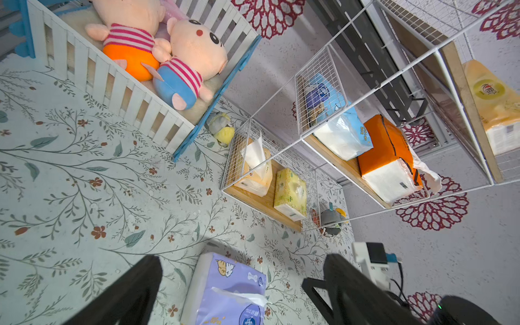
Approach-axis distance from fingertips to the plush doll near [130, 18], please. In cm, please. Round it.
For the fingertips to be even with the plush doll near [130, 18], the arm must advance 32 cm.
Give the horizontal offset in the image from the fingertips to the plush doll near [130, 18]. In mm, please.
Laterally, the plush doll near [130, 18] lies away from the gripper tips by 201 mm left.
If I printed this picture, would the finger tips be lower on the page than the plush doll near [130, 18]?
Yes.
